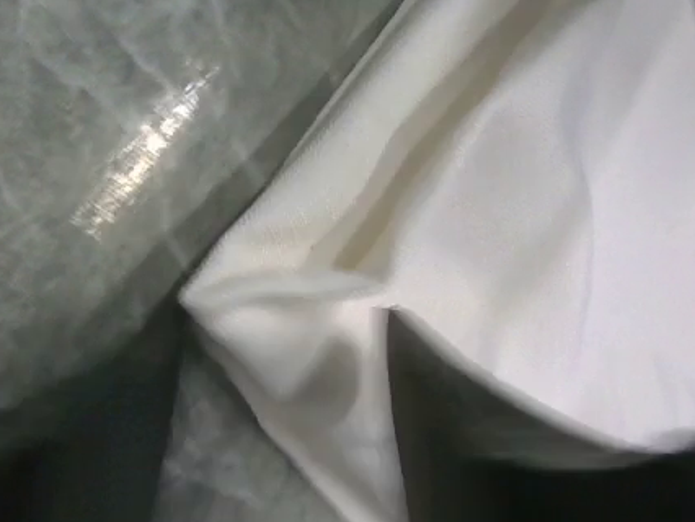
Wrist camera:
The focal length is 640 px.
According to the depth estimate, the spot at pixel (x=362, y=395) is 18.0 centimetres from the camera.
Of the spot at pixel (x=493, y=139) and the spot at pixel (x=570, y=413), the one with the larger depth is the spot at pixel (x=570, y=413).
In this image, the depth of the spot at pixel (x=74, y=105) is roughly 14.1 centimetres.
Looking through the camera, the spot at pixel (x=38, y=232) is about 13.9 centimetres away.
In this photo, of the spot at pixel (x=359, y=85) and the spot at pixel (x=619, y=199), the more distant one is the spot at pixel (x=619, y=199).
